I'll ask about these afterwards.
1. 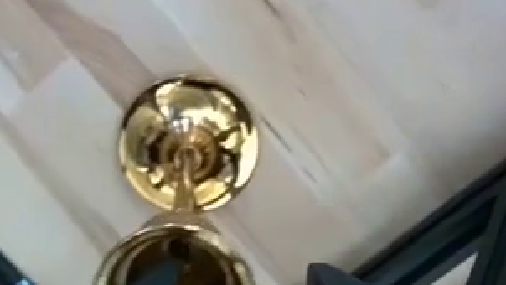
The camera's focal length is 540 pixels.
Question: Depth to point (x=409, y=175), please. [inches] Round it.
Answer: 11

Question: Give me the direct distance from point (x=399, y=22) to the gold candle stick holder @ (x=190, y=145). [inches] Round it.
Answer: 4

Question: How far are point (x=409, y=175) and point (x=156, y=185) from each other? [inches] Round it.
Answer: 5

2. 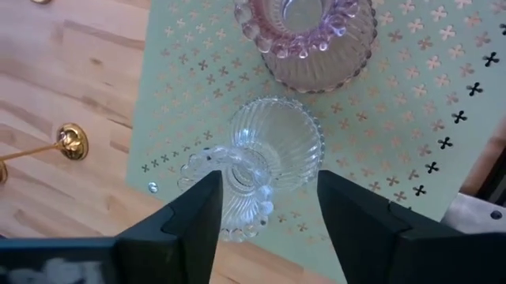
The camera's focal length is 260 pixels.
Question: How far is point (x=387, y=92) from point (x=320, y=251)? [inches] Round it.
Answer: 5

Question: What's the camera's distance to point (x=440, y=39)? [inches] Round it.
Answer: 5

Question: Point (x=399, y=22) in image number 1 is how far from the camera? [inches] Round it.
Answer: 10

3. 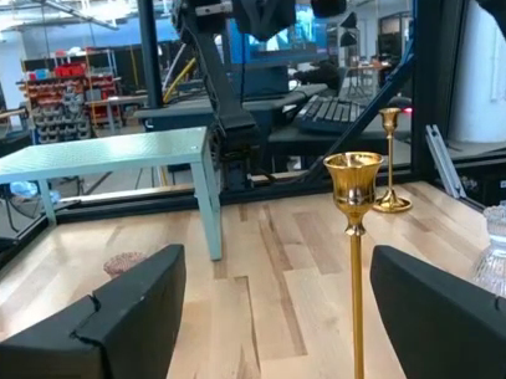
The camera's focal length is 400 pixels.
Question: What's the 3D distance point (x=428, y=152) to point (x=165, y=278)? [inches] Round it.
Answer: 32

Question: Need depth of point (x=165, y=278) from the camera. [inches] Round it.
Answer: 3

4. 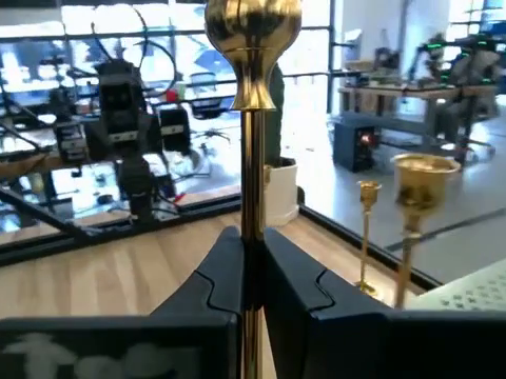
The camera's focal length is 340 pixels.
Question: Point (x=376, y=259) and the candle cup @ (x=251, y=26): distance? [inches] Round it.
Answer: 26

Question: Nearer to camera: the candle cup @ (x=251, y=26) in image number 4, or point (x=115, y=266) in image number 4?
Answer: candle cup @ (x=251, y=26) in image number 4

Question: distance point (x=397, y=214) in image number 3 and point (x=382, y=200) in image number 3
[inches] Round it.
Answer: 3

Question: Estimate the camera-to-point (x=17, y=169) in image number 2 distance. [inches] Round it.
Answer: 20

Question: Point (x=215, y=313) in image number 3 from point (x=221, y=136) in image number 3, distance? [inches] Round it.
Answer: 14

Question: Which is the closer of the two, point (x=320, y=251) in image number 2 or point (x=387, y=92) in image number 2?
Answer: point (x=387, y=92) in image number 2

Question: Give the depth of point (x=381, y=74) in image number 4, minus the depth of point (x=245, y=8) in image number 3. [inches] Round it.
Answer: 139

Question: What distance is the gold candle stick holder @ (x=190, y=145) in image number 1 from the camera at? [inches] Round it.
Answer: 10

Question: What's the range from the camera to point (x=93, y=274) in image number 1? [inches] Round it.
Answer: 11

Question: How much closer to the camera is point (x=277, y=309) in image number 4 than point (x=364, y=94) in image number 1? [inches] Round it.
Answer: 7

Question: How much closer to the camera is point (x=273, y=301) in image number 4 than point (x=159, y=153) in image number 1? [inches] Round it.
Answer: 7

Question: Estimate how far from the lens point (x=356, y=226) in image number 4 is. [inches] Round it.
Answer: 107

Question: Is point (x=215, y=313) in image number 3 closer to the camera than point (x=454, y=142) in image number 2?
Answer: No.

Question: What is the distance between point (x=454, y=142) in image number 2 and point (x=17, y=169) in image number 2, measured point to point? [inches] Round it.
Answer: 27

